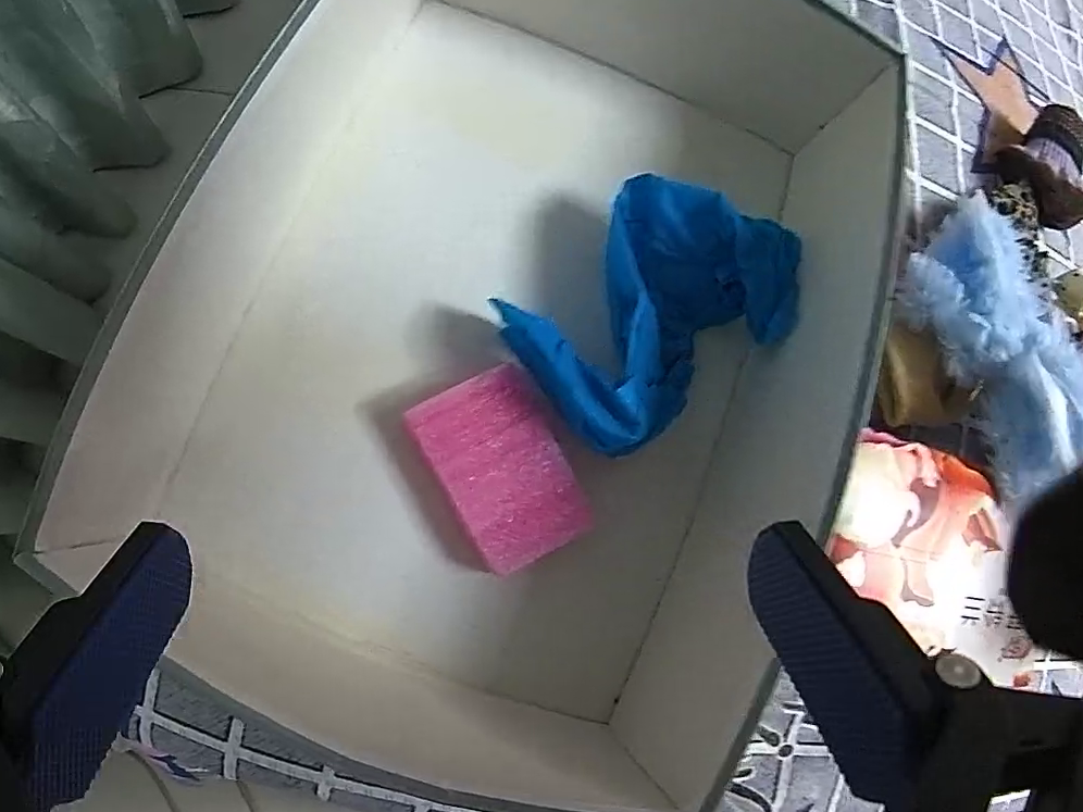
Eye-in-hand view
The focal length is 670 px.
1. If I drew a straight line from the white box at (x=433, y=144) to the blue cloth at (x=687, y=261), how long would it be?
About 11.6 cm.
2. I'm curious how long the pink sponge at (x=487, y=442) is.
About 6.7 cm.
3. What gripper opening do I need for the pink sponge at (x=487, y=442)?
About 4.2 cm.
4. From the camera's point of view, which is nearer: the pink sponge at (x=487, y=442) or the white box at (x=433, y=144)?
The pink sponge.
